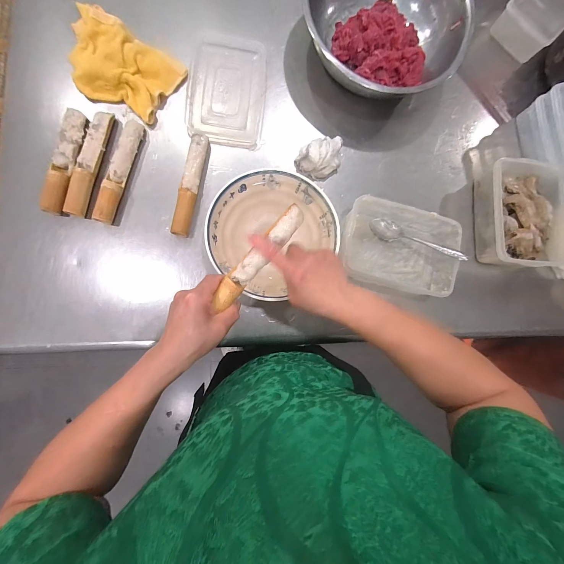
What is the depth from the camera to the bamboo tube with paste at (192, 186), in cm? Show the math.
Edges: (203, 135), (177, 235)
Physical size parallel to the image plane ≈ 19.6 cm
Apparent size = √((203 − 177)² + (235 − 135)²) = 103 px
Focal length ≈ 260 px
Depth = focal length × physical size ÷ apparent size = 260 × 19.6 ÷ 103 = 49.5 cm
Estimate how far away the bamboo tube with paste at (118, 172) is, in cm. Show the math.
Edges: (137, 121), (100, 222)
Physical size parallel to the image plane ≈ 19.7 cm
Apparent size = √((137 − 100)² + (222 − 121)²) = 108 px
Depth = focal length × physical size ÷ apparent size = 260 × 19.7 ÷ 108 = 47.4 cm
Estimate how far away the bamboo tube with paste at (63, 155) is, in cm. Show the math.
Edges: (78, 110), (48, 212)
Physical size parallel to the image plane ≈ 19.0 cm
Apparent size = √((78 − 48)² + (212 − 110)²) = 106 px
Depth = focal length × physical size ÷ apparent size = 260 × 19.0 ÷ 106 = 46.6 cm
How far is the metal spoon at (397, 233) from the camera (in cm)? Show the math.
Edges: (369, 224), (467, 260)
Physical size parallel to the image plane ≈ 20.3 cm
Apparent size = √((467 − 369)² + (260 − 224)²) = 104 px
Depth = focal length × physical size ÷ apparent size = 260 × 20.3 ÷ 104 = 50.8 cm
